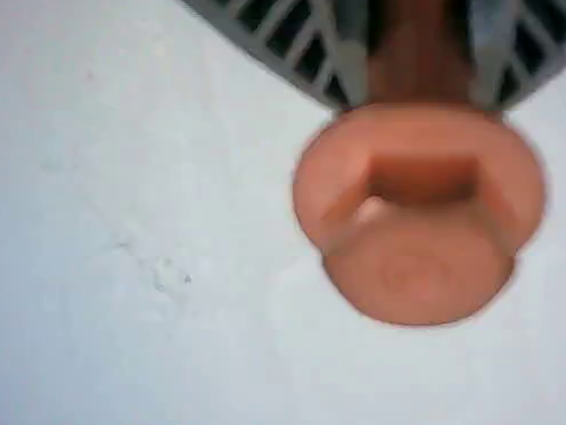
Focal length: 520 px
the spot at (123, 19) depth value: 24.6 centimetres.
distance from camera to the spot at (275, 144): 26.0 centimetres.
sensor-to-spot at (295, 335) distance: 24.8 centimetres.
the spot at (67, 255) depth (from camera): 22.2 centimetres.
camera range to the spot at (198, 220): 24.3 centimetres.
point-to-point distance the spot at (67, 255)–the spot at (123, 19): 11.4 centimetres.
